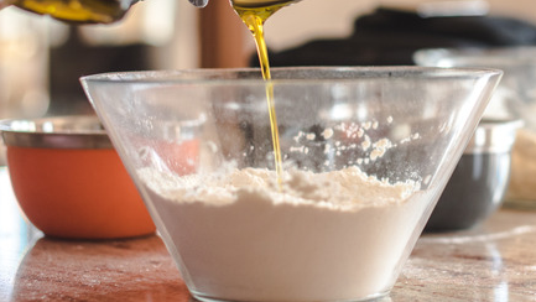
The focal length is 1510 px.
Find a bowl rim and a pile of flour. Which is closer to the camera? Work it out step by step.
Bowl rim: at (287, 73), depth ~ 99.3 cm
Pile of flour: at (286, 232), depth ~ 84.5 cm
Depths: 84.5 < 99.3
Closer: pile of flour
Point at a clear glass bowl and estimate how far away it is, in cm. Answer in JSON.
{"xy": [319, 186], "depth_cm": 85.4}
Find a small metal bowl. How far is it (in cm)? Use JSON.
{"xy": [72, 178], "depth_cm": 105.0}
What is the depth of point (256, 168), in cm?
87.1
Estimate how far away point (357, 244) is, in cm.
85.6
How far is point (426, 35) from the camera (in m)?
1.514
